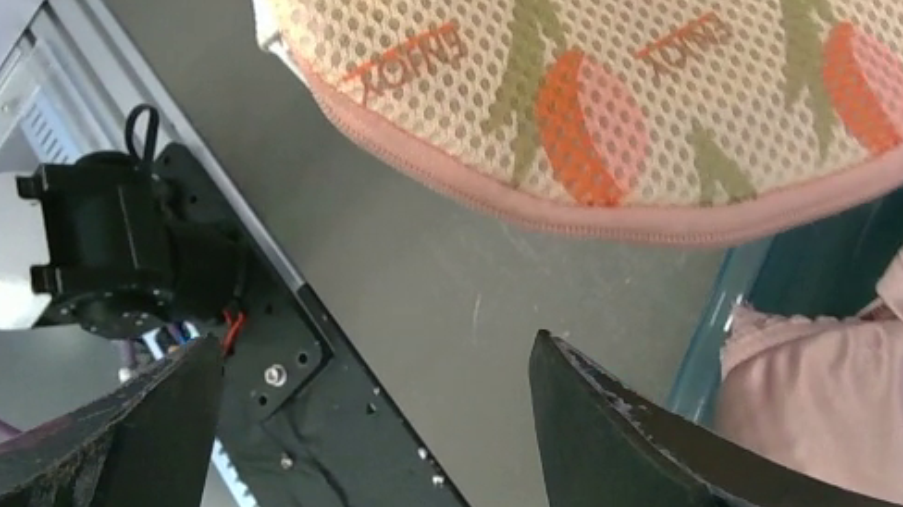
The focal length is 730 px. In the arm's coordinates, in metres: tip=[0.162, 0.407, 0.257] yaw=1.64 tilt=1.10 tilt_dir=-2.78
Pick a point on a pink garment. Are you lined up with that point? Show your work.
Pink garment: pixel (868, 404)
Where the gripper would land if lowered vertically: (618, 361)
Offset right in the picture ≈ 0.095 m
Offset up in the picture ≈ -0.013 m
Picture right, in the arm's axes = (cos(yaw), sin(yaw)) = (cos(1.64), sin(1.64)) = (-0.069, 0.998)
Picture up, in the arm's axes = (-sin(yaw), cos(yaw)) = (-0.998, -0.069)
Move = offset right · picture right + offset up · picture up = 0.095 · (-0.069, 0.998) + (-0.013) · (-0.998, -0.069) = (0.006, 0.096) m
Target = tip + move = (0.162, 0.407) + (0.006, 0.096) = (0.168, 0.503) m
Distance to move = √(0.006² + 0.096²) = 0.096 m
Lined up (within 0.02 m)? 0.096 ≥ 0.02, so no
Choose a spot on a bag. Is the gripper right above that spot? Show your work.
Bag: pixel (626, 21)
Where the gripper would land if lowered vertically: (618, 361)
Offset right in the picture ≈ 0.052 m
Offset up in the picture ≈ 0.063 m
Picture right, in the arm's axes = (cos(yaw), sin(yaw)) = (cos(1.64), sin(1.64)) = (-0.069, 0.998)
Picture up, in the arm's axes = (-sin(yaw), cos(yaw)) = (-0.998, -0.069)
Move = offset right · picture right + offset up · picture up = 0.052 · (-0.069, 0.998) + 0.063 · (-0.998, -0.069) = (-0.066, 0.048) m
Target = tip + move = (0.162, 0.407) + (-0.066, 0.048) = (0.096, 0.455) m
Distance to move = √((-0.066)² + 0.048²) = 0.082 m
Lined up (within 0.02 m)? 0.082 ≥ 0.02, so no
